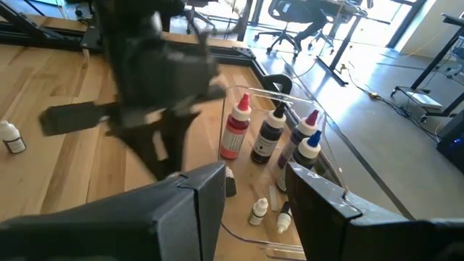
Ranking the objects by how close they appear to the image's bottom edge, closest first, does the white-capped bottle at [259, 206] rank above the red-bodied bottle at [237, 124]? yes
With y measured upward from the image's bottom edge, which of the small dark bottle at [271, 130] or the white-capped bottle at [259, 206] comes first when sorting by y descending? the small dark bottle
